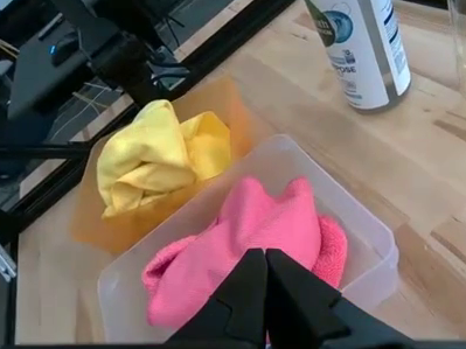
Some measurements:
Is the yellow towel at x=161, y=154 too wide for a parallel gripper with a 200 millimetres stroke?
Answer: No.
What horizontal direction, left or right, takes the yellow towel at x=161, y=154 to the pink towel at x=263, y=222 in this picture?
Answer: Right.
Image-space vertical direction needed to move the pink towel at x=263, y=222 onto the yellow towel at x=161, y=154: up or down?
Answer: Up.
